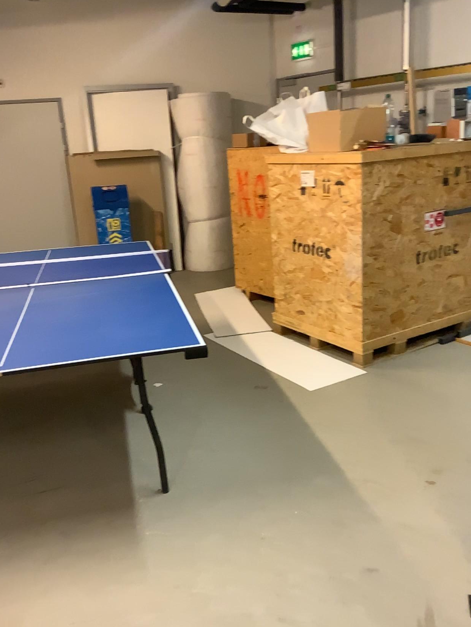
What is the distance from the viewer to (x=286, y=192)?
435 centimetres

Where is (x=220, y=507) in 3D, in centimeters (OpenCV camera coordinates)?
(-6, 83, 259)

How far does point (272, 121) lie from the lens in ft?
14.1

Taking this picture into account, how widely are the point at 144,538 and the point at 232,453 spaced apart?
0.72 m

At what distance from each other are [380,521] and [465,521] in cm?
33

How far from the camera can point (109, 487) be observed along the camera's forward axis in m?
2.79

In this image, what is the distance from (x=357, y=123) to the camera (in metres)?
3.75

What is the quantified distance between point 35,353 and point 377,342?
2.41 metres

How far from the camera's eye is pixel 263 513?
2531 millimetres

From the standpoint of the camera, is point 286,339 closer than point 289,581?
No

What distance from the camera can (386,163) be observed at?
3.76 meters

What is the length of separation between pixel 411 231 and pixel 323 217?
0.60 meters

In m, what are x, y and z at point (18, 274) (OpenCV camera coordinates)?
(-1.29, -0.23, 3.61)

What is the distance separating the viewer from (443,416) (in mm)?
3246

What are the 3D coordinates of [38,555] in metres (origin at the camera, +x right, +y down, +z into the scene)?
(-0.76, 0.93, 2.35)

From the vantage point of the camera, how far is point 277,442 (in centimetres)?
310

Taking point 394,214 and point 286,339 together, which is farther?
point 286,339

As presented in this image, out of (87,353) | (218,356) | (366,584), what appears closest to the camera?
(366,584)

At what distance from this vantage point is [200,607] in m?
2.04

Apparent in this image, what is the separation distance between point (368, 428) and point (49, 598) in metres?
1.75

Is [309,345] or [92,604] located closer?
[92,604]

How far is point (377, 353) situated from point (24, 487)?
2.44 m

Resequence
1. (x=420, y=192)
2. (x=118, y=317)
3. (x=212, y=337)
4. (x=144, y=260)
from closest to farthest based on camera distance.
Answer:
(x=118, y=317) → (x=144, y=260) → (x=420, y=192) → (x=212, y=337)
